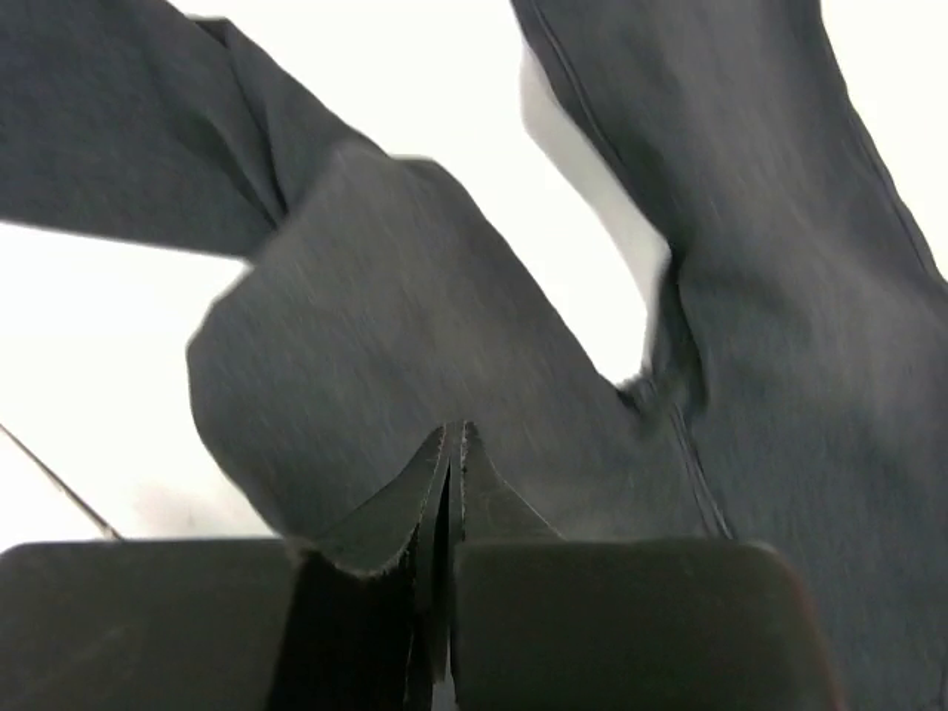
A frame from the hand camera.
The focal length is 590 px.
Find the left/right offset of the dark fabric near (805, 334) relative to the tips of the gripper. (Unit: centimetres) 16.5 cm right
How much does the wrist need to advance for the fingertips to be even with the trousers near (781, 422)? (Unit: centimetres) Approx. 7.9 cm
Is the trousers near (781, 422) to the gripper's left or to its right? Right
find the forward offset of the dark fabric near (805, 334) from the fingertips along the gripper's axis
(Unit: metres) Approx. 0.109 m
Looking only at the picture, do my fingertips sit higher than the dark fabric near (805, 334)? No
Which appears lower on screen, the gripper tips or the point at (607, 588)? The point at (607, 588)
